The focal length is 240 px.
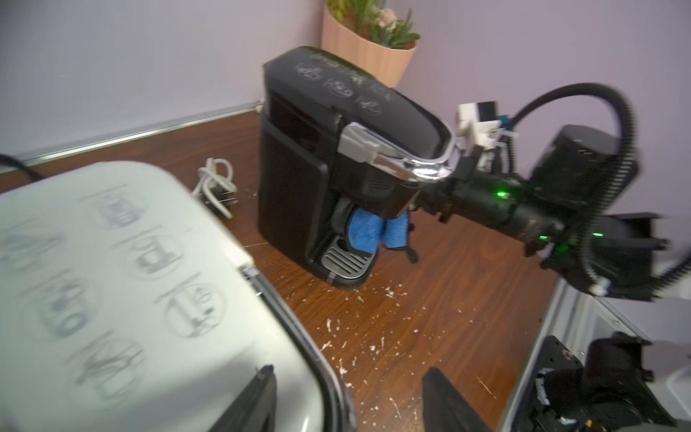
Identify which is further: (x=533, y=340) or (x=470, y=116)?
(x=533, y=340)

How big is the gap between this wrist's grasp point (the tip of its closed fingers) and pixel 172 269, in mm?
83

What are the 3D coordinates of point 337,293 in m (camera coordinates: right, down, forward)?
(-0.012, 0.094, 0.377)

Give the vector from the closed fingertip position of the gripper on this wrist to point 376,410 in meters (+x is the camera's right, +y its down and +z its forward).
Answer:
(0.040, 0.167, 0.215)

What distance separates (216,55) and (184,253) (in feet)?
1.625

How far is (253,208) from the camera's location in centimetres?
41.6

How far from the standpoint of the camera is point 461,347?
1.276 feet

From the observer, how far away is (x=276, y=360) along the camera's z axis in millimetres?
98

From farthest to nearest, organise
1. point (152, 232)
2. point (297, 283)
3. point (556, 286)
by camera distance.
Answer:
point (556, 286), point (297, 283), point (152, 232)

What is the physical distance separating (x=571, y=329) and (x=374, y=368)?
428 millimetres

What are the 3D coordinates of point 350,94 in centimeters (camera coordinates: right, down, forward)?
(0.5, -11.7, 22.5)

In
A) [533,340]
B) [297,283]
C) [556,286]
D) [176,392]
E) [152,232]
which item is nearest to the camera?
[176,392]

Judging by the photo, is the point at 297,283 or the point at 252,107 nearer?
the point at 297,283

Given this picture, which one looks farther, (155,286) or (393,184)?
(393,184)

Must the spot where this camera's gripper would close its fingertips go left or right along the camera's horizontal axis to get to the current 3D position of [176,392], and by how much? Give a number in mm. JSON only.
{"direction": "left", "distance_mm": 58}

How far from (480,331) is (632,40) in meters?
0.485

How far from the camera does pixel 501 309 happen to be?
453 millimetres

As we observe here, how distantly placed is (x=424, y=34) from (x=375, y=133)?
0.520 metres

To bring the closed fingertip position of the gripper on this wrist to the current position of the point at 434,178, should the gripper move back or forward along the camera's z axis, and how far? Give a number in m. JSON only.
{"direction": "forward", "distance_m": 0.122}

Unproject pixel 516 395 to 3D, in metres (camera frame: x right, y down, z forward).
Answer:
(0.266, 0.240, 0.374)

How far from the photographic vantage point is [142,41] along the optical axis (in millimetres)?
371

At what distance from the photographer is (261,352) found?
0.098m

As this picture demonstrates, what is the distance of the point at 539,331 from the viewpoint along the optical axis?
450 millimetres

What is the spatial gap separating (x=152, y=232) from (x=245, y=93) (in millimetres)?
536

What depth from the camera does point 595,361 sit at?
31.7cm

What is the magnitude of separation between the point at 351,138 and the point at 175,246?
15.6cm

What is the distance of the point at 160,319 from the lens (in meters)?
0.093
